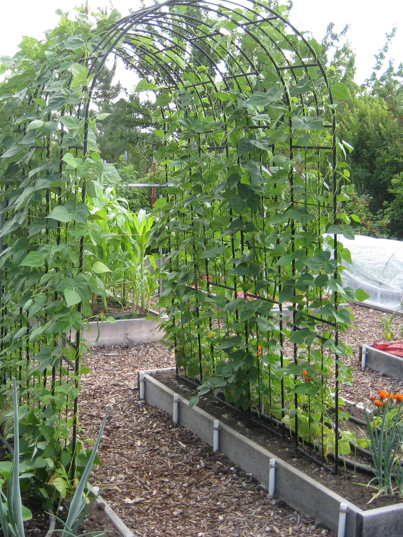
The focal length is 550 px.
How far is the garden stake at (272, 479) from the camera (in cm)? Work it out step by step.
Opposite edges: (272, 458), (271, 496)
Actual size: about 18.3 cm
Size in the image = sqrt((272 - 271)^2 + (496 - 458)^2) = 38 px
Depth = focal length * actual size / size in the image = 550 * 18.3 / 38 = 264.9 cm
